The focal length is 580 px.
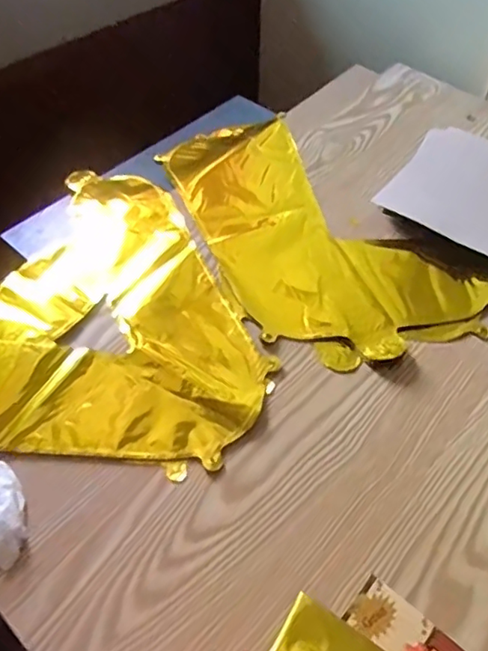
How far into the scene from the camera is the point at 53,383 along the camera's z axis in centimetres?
51.8

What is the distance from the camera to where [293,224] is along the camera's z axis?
0.66 m

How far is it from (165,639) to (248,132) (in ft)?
2.00

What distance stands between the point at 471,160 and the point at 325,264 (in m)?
0.24

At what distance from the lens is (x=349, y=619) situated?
1.333 ft

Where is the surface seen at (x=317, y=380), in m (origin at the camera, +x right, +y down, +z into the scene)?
(0.066, 0.049, 0.525)

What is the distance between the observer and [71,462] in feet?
1.57

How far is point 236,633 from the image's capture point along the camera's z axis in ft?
1.32

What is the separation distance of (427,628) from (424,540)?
5.9 cm

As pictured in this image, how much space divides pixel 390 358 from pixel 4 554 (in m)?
0.36

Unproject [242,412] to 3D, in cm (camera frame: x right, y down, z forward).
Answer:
(-0.2, 7.5, 50.3)

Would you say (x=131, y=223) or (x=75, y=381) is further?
(x=131, y=223)

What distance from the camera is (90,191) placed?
2.274 ft

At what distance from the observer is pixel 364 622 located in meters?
0.41

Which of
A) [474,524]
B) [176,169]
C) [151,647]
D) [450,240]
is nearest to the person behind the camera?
[151,647]

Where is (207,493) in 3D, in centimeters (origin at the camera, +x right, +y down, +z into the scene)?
(-2.9, 13.1, 45.9)

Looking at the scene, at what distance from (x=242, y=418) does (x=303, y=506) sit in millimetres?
88

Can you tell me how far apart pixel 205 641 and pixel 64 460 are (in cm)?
17.7

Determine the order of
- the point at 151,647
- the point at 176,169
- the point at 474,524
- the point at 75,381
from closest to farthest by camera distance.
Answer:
1. the point at 151,647
2. the point at 474,524
3. the point at 75,381
4. the point at 176,169

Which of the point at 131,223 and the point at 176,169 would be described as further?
the point at 176,169

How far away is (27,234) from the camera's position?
2.219 ft

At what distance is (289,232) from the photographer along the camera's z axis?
64.9 centimetres
